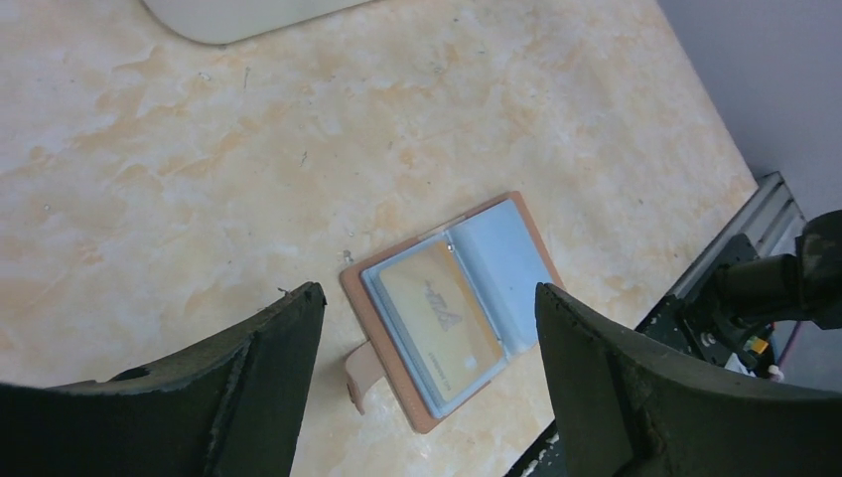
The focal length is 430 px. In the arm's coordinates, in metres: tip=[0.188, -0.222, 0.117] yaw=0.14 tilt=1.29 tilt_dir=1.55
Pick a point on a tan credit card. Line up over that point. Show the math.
Tan credit card: at (425, 283)
Where the gripper would land: (334, 337)
Error right in the picture ≈ 0.051 m
Error up in the picture ≈ 0.035 m
Picture right, in the arm's axes = (cos(yaw), sin(yaw)) = (cos(0.14), sin(0.14)) = (0.990, 0.140)
Picture up, in the arm's axes = (-sin(yaw), cos(yaw)) = (-0.140, 0.990)
Move = error right × picture right + error up × picture up = 0.051 × (0.990, 0.140) + 0.035 × (-0.140, 0.990) = (0.046, 0.042) m
Goal = tip + move = (0.188, -0.222) + (0.046, 0.042) = (0.234, -0.180) m
Distance to move = √(0.046² + 0.042²) = 0.062 m
Lined up already (within 0.02 m)? 0.062 ≥ 0.02, so no
